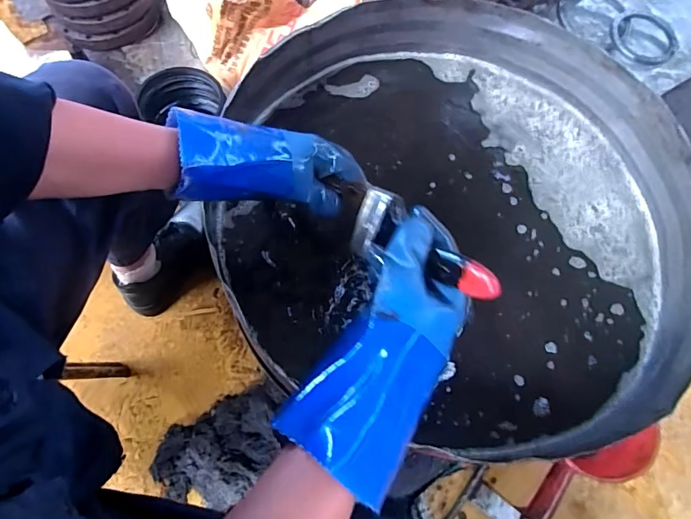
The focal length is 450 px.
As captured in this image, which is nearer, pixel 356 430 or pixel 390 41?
pixel 356 430

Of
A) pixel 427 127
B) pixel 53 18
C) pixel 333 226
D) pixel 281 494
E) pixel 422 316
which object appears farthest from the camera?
pixel 53 18

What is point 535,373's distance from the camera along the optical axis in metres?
0.525

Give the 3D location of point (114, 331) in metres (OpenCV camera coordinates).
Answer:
(-0.412, 0.128, 0.773)

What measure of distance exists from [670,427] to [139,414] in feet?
2.915

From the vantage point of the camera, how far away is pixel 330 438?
0.299m

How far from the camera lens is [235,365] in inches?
30.38

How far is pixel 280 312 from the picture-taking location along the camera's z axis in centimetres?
52.5

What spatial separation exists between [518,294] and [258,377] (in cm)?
44.1

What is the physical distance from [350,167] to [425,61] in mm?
298

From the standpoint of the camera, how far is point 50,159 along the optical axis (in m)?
0.319

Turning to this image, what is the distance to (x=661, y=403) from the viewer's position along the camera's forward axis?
465mm

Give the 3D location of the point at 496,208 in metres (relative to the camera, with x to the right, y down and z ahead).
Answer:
(0.185, -0.065, 0.586)

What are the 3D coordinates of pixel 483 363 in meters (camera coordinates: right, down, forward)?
(0.150, 0.114, 0.527)

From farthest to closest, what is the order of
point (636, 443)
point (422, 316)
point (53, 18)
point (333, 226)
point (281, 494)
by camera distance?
point (53, 18)
point (636, 443)
point (333, 226)
point (422, 316)
point (281, 494)

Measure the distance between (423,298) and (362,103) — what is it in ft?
1.192

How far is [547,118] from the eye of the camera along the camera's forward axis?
2.089ft

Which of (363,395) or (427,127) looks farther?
(427,127)

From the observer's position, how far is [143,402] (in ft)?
2.422

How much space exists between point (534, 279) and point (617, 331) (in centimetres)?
10.3

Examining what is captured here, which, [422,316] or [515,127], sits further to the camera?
[515,127]

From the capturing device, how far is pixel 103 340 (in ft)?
2.507

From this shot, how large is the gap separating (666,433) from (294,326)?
70.5cm
